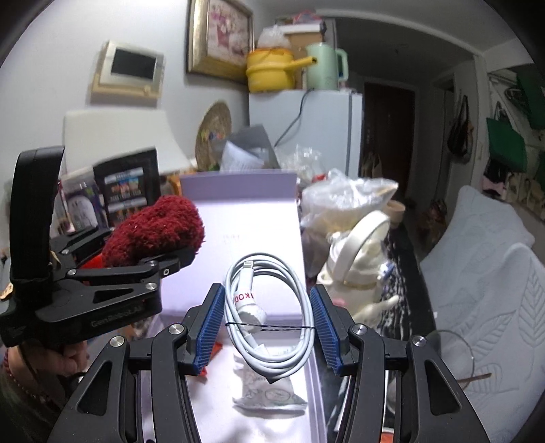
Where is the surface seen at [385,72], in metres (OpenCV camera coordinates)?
(1.732, -2.367, 2.066)

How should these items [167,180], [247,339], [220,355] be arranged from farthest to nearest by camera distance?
[167,180] → [220,355] → [247,339]

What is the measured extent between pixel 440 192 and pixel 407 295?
251.5 cm

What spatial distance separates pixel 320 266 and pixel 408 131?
3599 mm

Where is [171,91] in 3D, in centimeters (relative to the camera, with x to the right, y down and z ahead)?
(-32.2, -46.9, 52.8)

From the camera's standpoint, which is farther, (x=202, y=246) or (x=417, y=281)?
(x=417, y=281)

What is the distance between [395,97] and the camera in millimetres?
2452

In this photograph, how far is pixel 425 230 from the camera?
176.5cm

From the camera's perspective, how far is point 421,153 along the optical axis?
250.7 centimetres

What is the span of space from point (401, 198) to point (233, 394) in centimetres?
374.4

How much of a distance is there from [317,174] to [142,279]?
615 mm

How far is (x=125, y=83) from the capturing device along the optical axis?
348 millimetres

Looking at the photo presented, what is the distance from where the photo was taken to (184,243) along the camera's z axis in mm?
157

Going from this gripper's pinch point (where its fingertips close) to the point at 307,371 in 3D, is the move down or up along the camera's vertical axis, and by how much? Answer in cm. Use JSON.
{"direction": "down", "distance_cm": 14.2}

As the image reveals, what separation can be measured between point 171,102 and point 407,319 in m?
0.868

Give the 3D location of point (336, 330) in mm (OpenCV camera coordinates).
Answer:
(27, 39, 75)

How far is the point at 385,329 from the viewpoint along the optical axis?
0.965 ft

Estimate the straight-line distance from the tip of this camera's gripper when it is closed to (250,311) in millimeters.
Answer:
26

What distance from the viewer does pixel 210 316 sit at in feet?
0.289

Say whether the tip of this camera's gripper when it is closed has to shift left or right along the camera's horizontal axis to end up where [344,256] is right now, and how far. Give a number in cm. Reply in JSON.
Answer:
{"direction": "right", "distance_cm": 8.2}

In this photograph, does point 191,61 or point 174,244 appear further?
point 191,61

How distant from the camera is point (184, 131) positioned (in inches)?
25.37

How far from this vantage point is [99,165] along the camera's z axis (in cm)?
28.3

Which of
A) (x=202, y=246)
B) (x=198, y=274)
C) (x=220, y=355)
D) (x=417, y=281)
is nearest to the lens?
(x=220, y=355)

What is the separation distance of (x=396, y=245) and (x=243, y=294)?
22.39 inches

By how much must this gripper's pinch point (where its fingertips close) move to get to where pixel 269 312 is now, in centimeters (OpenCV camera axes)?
(0.0, 7.4, 14.5)

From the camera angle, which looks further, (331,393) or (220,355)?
(220,355)
